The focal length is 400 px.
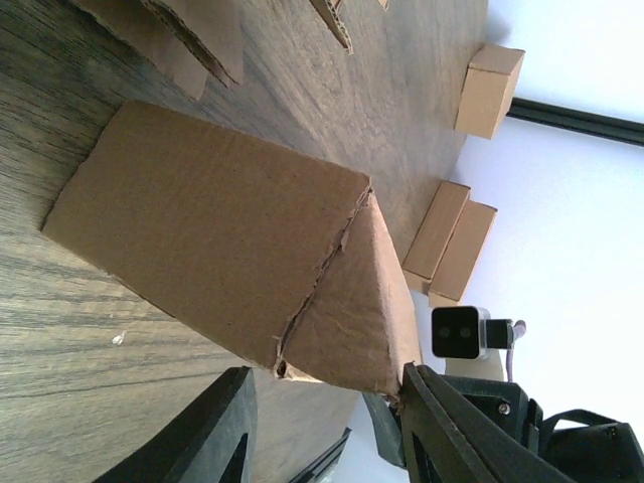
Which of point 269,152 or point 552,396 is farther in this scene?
point 552,396

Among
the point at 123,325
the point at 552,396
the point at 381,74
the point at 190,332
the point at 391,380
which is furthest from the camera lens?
the point at 552,396

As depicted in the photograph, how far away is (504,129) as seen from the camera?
81.6cm

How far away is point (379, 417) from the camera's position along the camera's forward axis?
0.854 ft

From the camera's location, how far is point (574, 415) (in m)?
0.321

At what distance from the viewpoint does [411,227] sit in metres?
0.615

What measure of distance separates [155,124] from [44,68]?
3.0 centimetres

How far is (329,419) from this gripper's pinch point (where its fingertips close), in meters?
0.534

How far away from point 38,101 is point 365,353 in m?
0.111

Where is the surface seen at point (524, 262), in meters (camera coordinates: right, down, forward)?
(0.379, 0.033, 0.747)

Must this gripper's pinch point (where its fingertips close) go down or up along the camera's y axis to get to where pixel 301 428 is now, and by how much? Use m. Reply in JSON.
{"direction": "down", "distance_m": 0.181}

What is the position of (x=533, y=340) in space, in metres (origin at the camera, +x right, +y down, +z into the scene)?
(0.379, 0.175, 0.715)

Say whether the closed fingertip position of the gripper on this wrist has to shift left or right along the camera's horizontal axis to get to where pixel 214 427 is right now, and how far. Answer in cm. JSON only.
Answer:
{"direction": "left", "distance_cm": 1.9}

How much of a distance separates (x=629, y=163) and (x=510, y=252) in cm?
27.1

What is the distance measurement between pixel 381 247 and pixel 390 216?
388mm

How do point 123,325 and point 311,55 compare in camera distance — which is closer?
point 123,325

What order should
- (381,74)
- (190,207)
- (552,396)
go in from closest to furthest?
(190,207) → (381,74) → (552,396)

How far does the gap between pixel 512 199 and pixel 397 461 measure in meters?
0.643

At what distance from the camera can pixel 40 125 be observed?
0.110m

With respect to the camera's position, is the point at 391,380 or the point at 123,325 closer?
the point at 391,380

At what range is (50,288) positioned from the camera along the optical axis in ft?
0.425

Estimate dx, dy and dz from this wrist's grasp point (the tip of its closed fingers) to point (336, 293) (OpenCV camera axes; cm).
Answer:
(0.2, -2.3, 0.1)

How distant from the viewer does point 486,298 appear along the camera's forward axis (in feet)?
2.471

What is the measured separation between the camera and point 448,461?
6.3cm

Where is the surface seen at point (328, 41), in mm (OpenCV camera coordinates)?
(1, -117, 226)

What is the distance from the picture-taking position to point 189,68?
127 mm

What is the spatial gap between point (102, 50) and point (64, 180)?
0.041 meters
